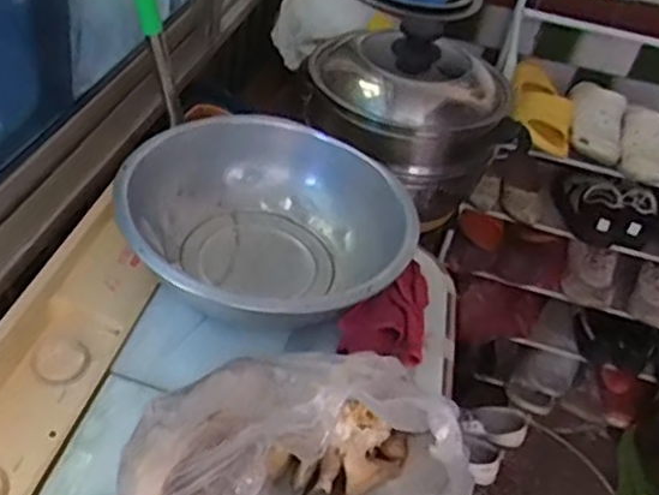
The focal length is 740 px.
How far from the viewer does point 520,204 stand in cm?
166.9

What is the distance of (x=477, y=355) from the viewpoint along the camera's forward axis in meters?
2.02

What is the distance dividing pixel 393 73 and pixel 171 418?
65.1cm

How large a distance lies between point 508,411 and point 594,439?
213 mm

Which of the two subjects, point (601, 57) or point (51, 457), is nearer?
point (51, 457)

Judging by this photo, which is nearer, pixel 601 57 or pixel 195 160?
pixel 195 160

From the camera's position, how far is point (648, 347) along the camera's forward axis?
1897 millimetres

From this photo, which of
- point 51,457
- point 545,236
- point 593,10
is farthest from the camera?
point 545,236

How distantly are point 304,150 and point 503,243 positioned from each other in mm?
964

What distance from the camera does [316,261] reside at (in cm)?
90.5

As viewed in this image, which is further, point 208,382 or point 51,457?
point 51,457

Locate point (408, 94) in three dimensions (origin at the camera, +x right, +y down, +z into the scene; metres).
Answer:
(0.109, -0.214, 1.033)

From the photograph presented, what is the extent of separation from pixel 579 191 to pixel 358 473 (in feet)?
4.25

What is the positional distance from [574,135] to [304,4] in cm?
58.8

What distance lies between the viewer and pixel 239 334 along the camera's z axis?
0.76 metres

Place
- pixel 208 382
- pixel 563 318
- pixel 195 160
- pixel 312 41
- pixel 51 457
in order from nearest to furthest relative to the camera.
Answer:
pixel 208 382
pixel 51 457
pixel 195 160
pixel 312 41
pixel 563 318

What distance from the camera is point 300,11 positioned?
1.34 m

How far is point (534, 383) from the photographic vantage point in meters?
2.01

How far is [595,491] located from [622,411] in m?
0.24

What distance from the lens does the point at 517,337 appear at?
1.96 m

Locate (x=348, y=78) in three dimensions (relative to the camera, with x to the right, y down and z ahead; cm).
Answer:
(2.6, -24.3, 105.5)

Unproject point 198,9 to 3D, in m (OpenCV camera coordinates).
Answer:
(-0.194, -0.353, 1.065)

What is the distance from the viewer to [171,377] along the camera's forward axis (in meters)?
0.78
